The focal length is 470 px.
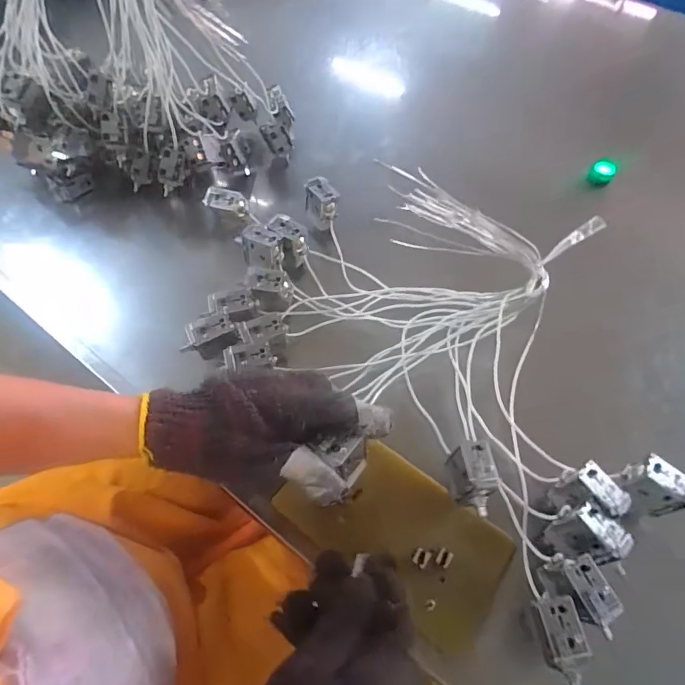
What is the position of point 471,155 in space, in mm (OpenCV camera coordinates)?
(538, -782, 1956)

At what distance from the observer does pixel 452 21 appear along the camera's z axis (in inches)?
59.16

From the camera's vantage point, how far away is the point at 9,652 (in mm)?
263

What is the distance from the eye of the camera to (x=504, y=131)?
184.3cm

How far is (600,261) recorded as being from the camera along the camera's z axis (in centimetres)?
76.0

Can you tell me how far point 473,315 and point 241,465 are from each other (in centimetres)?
26.1

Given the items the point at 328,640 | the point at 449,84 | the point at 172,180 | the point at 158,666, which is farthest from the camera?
the point at 449,84

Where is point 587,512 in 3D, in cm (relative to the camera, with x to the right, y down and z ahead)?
(17.6, 12.2, 33.7)

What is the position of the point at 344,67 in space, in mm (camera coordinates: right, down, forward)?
(7, -918, 1563)

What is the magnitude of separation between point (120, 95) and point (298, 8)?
101.3 centimetres

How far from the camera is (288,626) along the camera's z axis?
314 mm

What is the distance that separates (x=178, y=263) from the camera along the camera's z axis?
1.918ft

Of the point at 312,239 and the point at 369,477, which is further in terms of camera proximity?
the point at 312,239

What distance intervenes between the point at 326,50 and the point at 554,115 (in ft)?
2.90

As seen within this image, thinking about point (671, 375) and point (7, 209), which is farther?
point (671, 375)

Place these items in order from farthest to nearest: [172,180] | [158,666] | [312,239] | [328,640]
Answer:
[312,239] > [172,180] > [158,666] > [328,640]

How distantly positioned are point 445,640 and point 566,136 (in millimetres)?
1924

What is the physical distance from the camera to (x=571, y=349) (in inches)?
31.28

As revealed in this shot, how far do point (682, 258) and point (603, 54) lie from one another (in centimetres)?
114.0

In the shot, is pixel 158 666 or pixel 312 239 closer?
pixel 158 666

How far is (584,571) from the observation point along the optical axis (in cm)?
31.3

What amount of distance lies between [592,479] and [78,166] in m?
0.63

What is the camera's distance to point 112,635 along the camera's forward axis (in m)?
0.33
